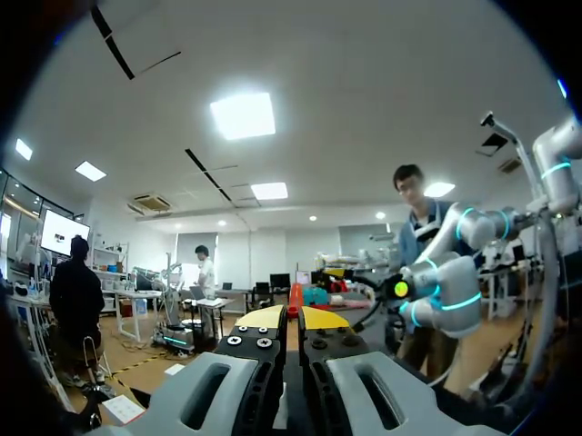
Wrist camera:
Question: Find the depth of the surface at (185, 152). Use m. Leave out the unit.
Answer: 2.08

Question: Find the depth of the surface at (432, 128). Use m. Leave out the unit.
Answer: 1.76

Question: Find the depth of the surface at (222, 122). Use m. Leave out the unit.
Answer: 1.65

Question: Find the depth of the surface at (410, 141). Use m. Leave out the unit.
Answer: 2.09

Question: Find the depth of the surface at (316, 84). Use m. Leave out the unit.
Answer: 1.38

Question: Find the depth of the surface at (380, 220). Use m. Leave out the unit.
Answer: 5.07

